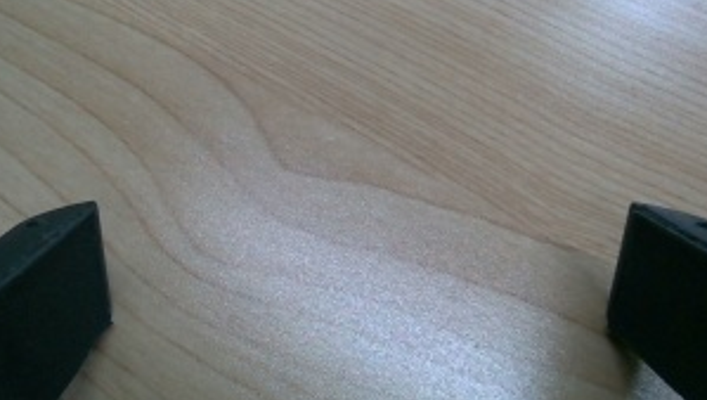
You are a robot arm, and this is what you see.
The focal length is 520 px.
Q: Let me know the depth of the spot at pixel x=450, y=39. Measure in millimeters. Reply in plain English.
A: About 131 millimetres.
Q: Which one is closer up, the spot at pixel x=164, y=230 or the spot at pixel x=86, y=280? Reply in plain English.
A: I'd say the spot at pixel x=86, y=280.
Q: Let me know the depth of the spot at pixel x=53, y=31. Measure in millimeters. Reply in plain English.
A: Roughly 124 millimetres.
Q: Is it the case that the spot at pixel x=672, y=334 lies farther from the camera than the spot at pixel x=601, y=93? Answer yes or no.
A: no
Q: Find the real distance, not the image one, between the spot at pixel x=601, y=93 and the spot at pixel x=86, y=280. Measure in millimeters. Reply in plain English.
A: Best guess: 119 millimetres.
